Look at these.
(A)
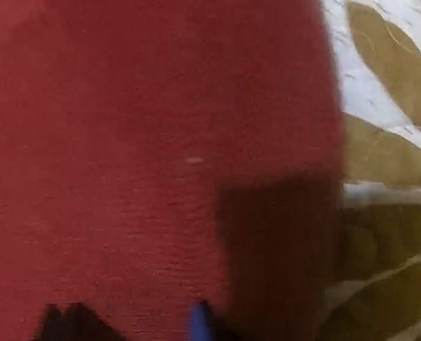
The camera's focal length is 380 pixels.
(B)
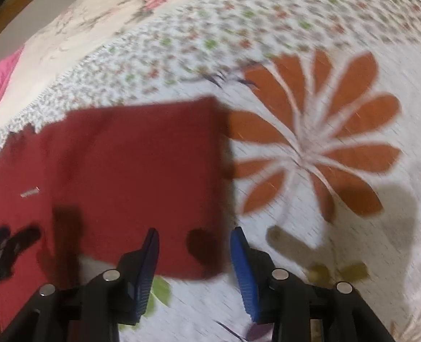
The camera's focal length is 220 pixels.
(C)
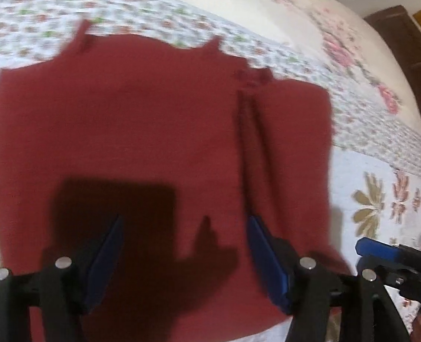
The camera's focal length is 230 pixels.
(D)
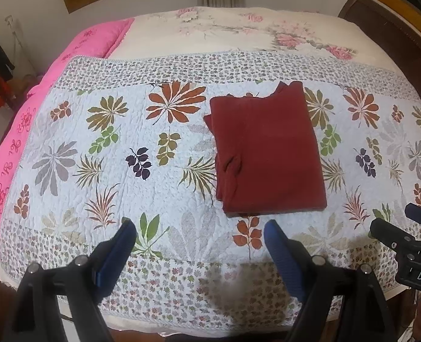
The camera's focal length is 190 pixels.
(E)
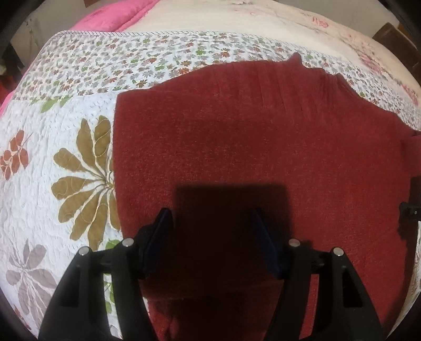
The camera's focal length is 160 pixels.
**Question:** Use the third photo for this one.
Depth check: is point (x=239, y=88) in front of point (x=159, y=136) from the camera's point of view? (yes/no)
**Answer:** No

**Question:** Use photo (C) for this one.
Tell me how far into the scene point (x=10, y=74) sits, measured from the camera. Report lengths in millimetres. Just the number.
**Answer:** 120

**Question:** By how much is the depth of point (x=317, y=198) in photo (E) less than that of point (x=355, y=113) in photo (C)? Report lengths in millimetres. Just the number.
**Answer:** 258

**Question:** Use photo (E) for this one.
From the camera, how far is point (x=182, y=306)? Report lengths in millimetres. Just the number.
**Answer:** 91

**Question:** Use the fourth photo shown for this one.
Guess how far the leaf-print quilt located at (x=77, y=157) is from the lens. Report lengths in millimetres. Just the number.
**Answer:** 404

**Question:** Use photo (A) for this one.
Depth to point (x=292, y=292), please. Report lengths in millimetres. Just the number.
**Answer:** 108

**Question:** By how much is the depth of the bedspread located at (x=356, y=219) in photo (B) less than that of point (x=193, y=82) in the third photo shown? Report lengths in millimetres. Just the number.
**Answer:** 73

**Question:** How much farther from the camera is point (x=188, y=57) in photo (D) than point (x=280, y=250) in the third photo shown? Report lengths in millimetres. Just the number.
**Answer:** 477

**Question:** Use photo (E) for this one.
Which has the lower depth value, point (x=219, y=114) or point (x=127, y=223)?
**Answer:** point (x=127, y=223)

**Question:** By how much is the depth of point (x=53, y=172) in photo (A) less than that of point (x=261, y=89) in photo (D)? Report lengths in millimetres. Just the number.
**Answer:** 366

